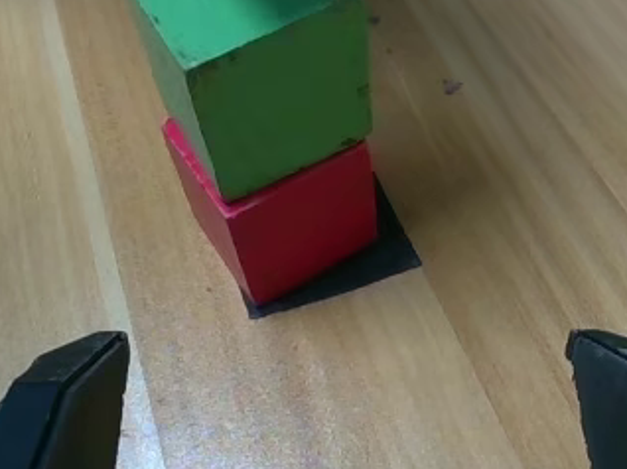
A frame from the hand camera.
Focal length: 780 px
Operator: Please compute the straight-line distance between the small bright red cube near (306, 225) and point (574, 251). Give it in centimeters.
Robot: 7.2 centimeters
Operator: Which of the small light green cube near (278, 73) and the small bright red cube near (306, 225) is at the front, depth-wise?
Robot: The small light green cube
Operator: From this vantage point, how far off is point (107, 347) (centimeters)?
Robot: 11.4 centimeters
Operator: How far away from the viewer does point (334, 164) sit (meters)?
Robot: 0.187 meters
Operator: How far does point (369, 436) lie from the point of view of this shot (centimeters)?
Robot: 18.3 centimeters
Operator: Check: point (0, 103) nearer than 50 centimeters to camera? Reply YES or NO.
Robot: YES
